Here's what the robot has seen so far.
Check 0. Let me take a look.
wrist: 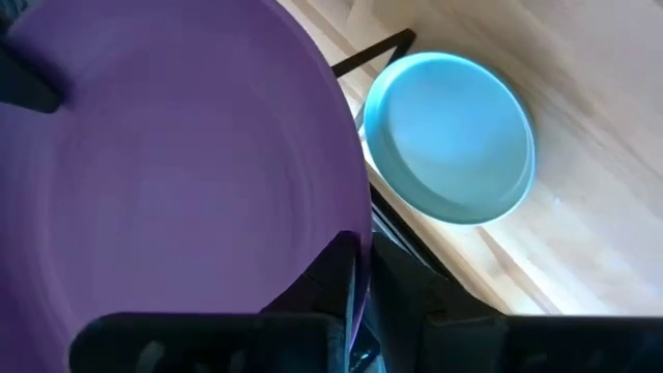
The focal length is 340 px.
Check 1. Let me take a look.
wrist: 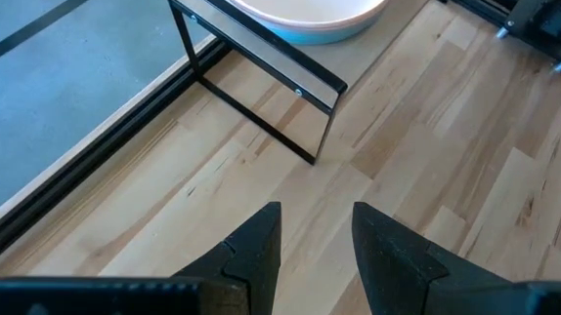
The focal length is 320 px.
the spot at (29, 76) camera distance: 1435 mm.
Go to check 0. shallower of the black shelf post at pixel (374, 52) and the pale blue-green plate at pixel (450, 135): The black shelf post.
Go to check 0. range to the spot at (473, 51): 285 mm.
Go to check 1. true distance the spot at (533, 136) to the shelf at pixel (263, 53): 422 mm.
